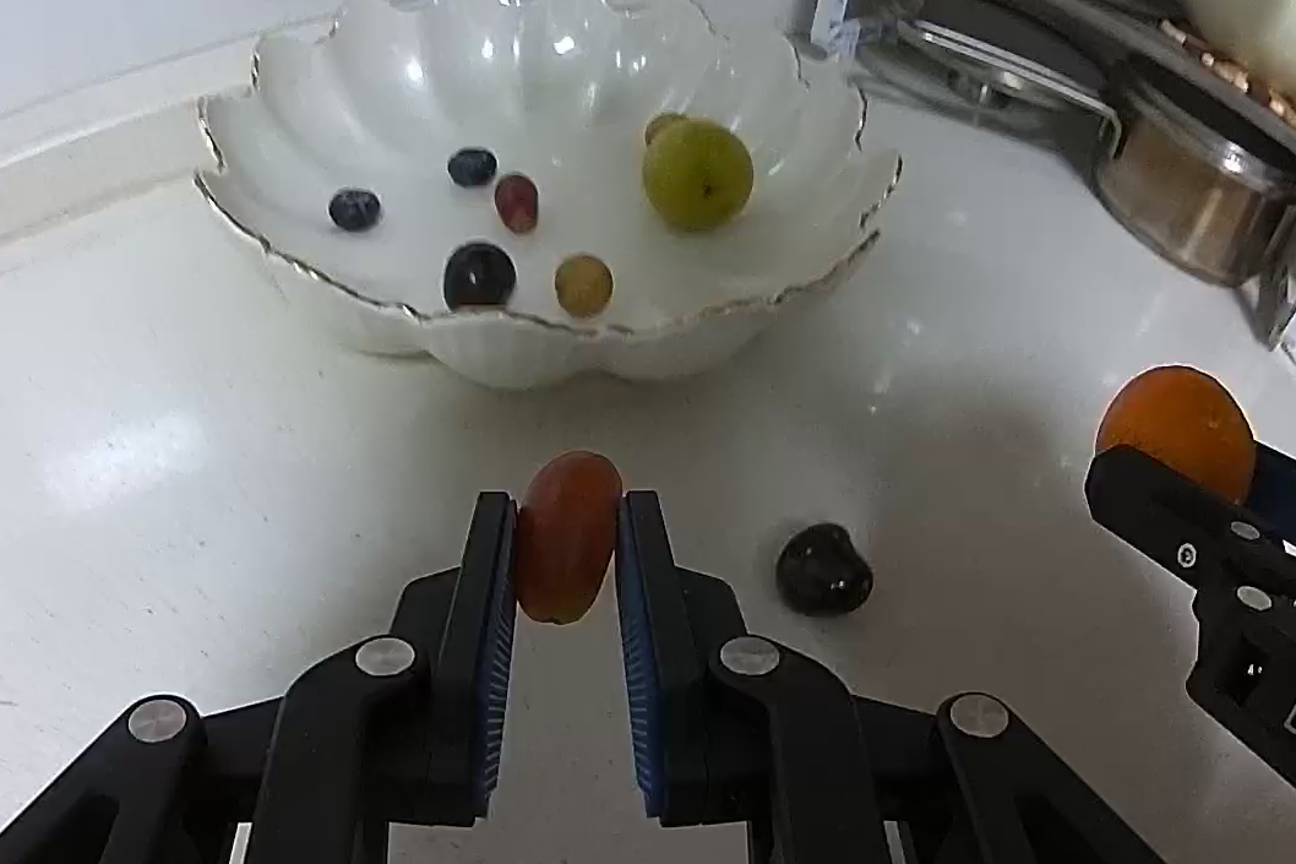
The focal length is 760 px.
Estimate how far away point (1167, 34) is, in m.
0.322
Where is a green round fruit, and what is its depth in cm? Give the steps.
Position in the image: (698, 172)
Edges: (642, 175), (753, 175)
Size in pixels = 753 - 642 = 111 px
Real size ≈ 4.8 cm
Depth = focal length * real size / size in pixels = 760 * 4.8 / 111 = 32.9 cm
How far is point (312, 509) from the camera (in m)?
0.226
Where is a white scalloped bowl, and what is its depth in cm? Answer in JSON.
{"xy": [556, 83], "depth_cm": 39.7}
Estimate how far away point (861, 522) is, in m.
0.232
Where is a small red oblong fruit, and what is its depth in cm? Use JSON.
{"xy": [562, 553], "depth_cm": 11.1}
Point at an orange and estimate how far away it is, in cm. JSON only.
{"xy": [1175, 416], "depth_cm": 12.7}
